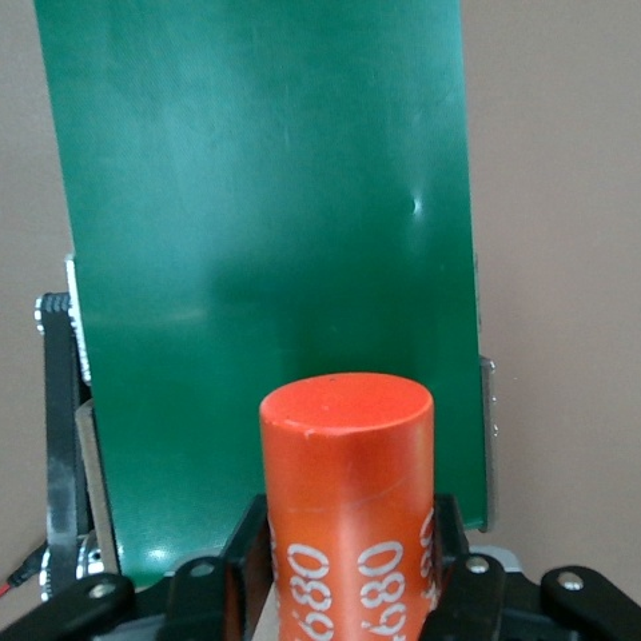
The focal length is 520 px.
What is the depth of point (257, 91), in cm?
18.8
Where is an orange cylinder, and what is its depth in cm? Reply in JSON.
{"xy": [346, 508], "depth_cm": 12.2}
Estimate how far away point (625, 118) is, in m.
0.293
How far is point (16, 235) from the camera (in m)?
0.240
